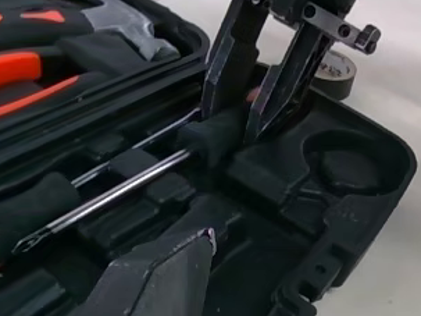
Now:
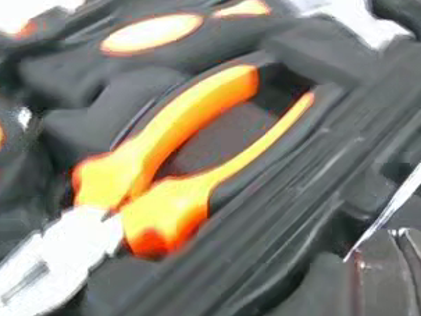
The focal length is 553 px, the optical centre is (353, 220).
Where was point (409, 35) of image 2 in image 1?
[175, 51]
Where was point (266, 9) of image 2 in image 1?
[63, 18]
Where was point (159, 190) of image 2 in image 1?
out of view
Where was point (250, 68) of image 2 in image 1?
[33, 55]
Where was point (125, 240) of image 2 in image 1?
out of view
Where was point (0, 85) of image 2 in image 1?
out of view
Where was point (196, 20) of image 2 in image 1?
out of view
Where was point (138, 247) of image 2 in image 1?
out of view
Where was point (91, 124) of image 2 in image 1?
out of view
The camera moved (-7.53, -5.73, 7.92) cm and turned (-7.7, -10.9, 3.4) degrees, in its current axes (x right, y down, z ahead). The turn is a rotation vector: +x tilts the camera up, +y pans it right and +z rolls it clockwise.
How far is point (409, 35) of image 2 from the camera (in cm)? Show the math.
Same point in image 1: (175, 51)
Lens distortion: small
Corrected for the turn = (175, 51) rotated by (7.7, 10.9, -3.4) degrees = (268, -17)
Shift in x = 268 − 409 = -141 px
Pixels from centre = 268 − 353 = -85 px
Depth = (focal length × move right − pixels from centre × move ahead) ÷ shift = (553 × (-7.53) − (-85) × 7.92) ÷ (-141) = (-4164.09 − (-673.2)) ÷ (-141) = -3490.89 ÷ (-141) = 24.8 cm
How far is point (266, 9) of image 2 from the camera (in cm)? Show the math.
Same point in image 1: (63, 18)
Lens distortion: too large to triangulate
Depth by eye ≈ 25.0 cm
